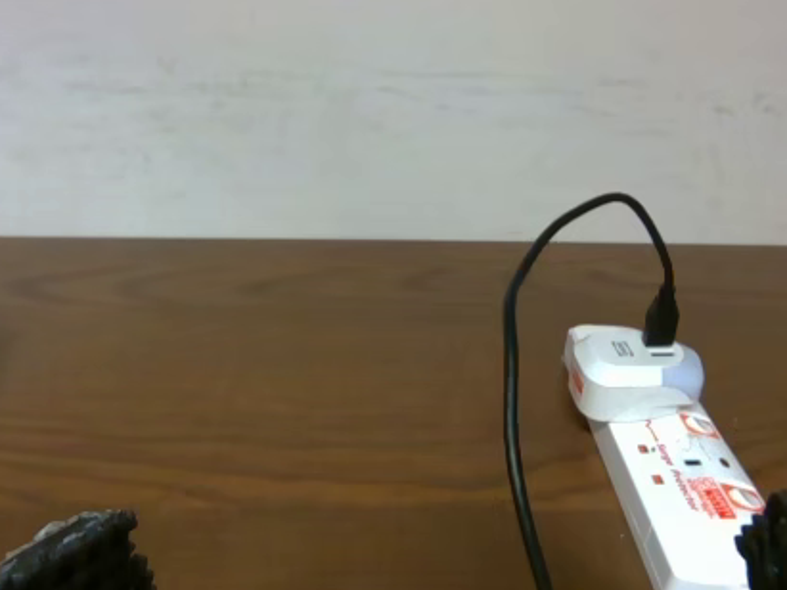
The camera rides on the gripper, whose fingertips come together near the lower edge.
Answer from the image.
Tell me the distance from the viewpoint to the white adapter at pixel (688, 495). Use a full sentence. From where the picture was taken, the white adapter at pixel (688, 495) is about 29.7 centimetres away.
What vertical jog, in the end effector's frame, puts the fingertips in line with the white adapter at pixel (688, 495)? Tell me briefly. You'd move 12.1 centimetres down.
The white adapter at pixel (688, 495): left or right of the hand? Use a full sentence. To grasp the white adapter at pixel (688, 495), the jaws have to slide right.
